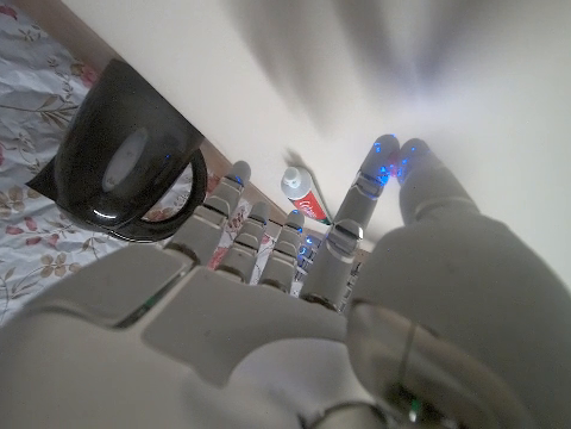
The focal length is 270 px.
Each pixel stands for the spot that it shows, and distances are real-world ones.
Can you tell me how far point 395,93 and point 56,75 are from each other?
576mm

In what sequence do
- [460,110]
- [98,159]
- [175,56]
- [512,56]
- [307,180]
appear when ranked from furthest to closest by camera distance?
[98,159] > [307,180] > [175,56] > [460,110] > [512,56]

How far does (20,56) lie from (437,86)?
605mm

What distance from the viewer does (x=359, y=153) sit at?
233 millimetres

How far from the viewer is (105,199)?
376 mm

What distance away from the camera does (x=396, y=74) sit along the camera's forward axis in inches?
5.79

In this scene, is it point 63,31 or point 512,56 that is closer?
point 512,56

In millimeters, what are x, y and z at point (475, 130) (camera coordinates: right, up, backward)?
(109, 44, -151)

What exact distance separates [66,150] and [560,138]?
19.69 inches

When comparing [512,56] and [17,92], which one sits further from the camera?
[17,92]

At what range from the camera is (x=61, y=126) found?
0.491 m

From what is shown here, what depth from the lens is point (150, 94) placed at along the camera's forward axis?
1.230 ft

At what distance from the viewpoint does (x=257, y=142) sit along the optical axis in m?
0.329

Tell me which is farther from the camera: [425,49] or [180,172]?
[180,172]

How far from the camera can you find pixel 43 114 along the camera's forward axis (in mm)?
475

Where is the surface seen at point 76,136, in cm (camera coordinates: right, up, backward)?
(-28.2, 9.7, -37.1)

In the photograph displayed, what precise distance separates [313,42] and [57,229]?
22.42 inches

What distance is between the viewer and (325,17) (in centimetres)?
14.1

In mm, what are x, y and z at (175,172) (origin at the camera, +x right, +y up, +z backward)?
(-180, 63, -445)

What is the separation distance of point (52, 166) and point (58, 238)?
0.189 m

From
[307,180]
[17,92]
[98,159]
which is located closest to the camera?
[307,180]

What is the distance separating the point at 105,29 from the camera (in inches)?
11.02

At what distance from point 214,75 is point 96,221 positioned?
28.2cm
